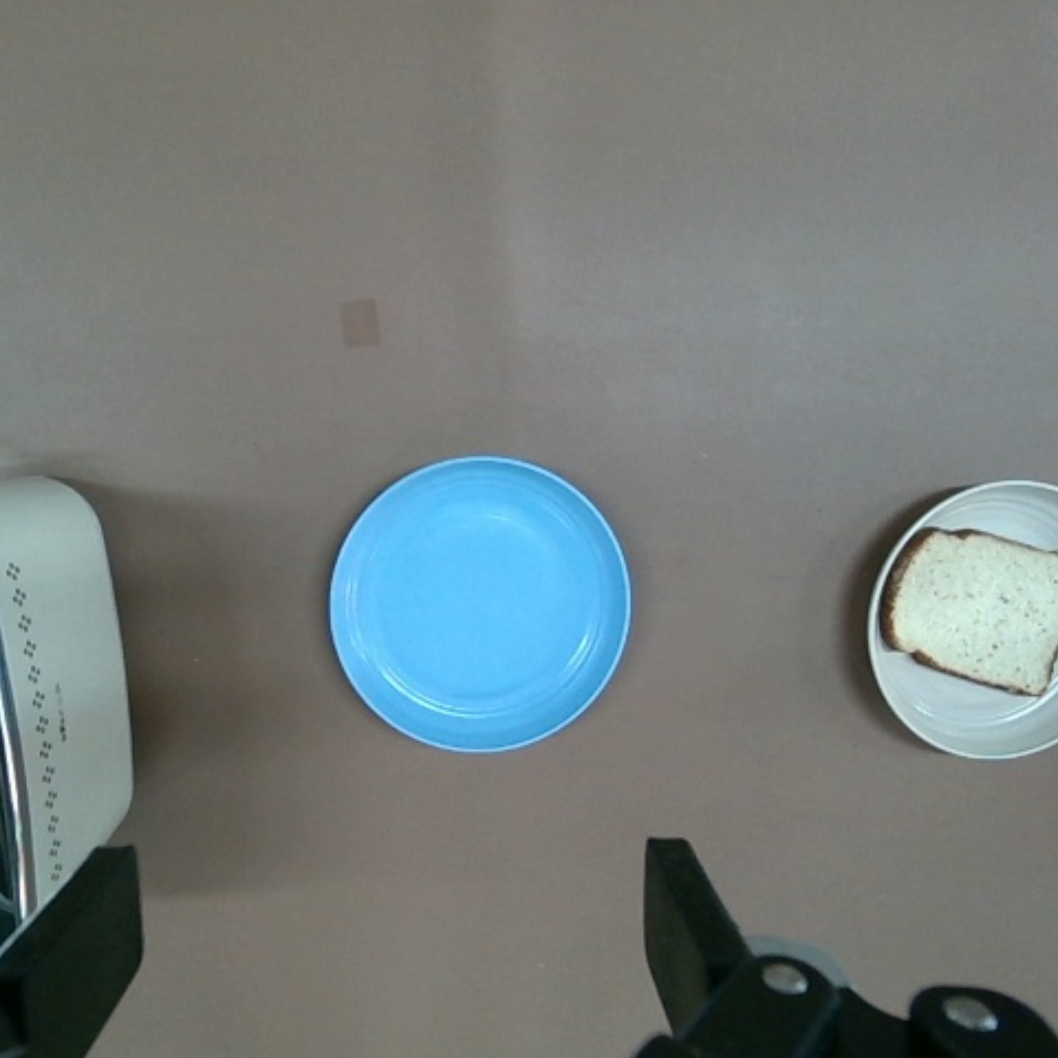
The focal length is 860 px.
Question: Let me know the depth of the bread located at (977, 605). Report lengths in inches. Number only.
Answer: 23.2

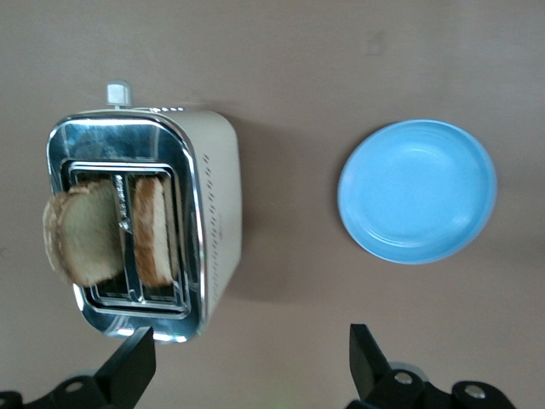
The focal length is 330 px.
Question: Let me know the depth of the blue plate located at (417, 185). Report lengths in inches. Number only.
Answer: 17.8

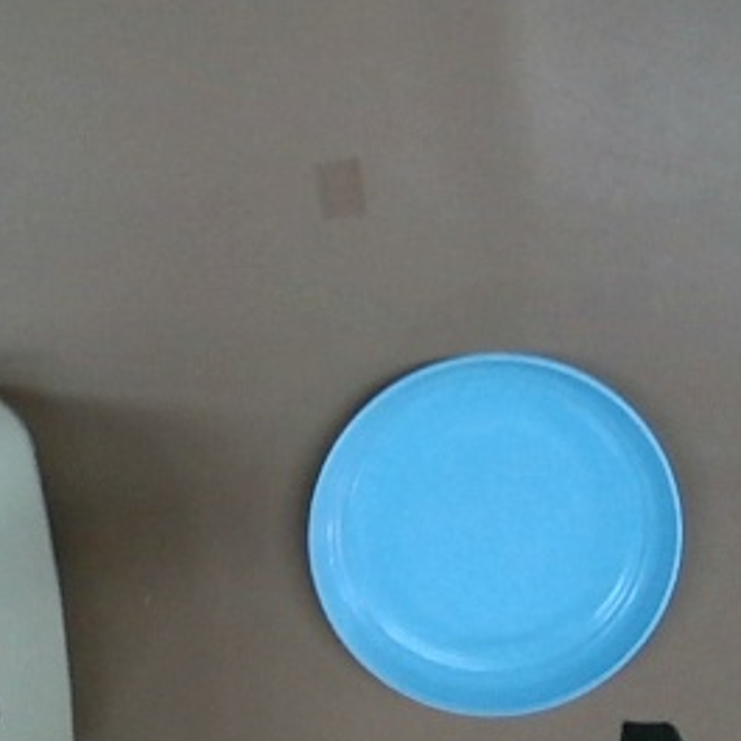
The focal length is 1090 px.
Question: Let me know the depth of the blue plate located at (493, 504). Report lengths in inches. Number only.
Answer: 23.3

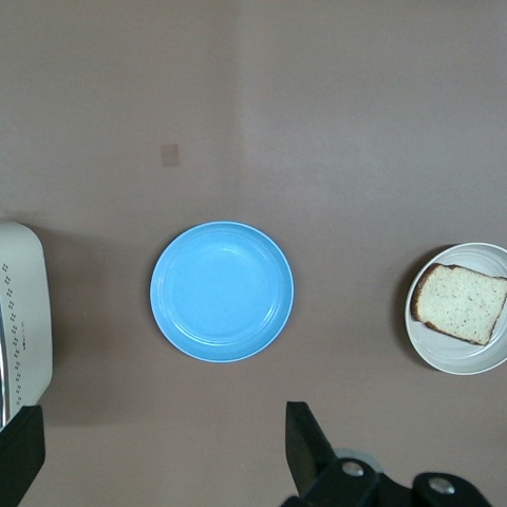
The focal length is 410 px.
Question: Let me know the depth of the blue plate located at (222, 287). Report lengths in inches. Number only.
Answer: 22.9

